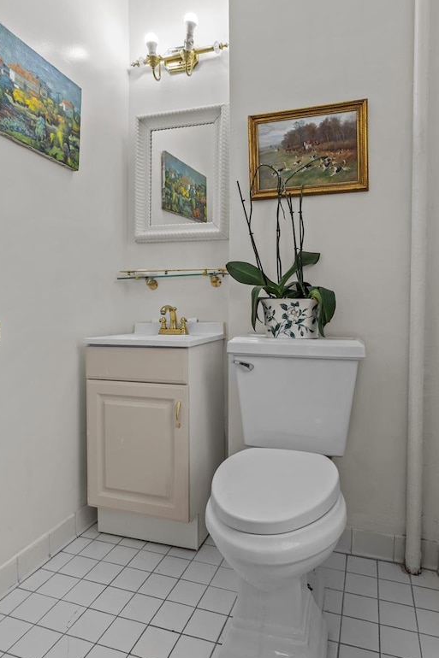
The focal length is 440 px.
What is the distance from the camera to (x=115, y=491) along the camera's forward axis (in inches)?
67.2

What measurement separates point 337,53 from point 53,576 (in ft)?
6.76

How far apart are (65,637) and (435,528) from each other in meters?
1.19

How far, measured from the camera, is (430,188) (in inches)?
57.6

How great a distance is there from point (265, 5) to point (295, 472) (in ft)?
5.51

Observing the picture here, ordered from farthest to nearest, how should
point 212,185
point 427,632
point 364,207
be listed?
point 212,185 → point 364,207 → point 427,632

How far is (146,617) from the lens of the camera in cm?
132

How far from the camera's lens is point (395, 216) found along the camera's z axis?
1.52 m

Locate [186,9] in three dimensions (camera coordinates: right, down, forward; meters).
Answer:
(-0.15, -1.48, 1.95)

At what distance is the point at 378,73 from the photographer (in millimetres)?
1503

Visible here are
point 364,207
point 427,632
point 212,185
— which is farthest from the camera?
point 212,185

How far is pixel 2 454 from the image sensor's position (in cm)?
143

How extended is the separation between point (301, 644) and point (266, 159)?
1.51 meters

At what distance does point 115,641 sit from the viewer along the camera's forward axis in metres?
1.23

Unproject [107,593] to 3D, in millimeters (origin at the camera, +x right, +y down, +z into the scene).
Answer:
(-344, 811, 1428)

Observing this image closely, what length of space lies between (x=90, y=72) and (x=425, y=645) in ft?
7.42

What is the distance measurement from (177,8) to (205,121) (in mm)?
581

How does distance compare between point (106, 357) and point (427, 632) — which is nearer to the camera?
point (427, 632)

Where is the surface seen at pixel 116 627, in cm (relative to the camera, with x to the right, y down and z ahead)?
(-28, 82, 128)

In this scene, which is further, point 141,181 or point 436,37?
point 141,181

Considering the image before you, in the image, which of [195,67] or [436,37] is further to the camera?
[195,67]

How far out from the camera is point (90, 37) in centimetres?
178

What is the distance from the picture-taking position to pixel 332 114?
1563 mm
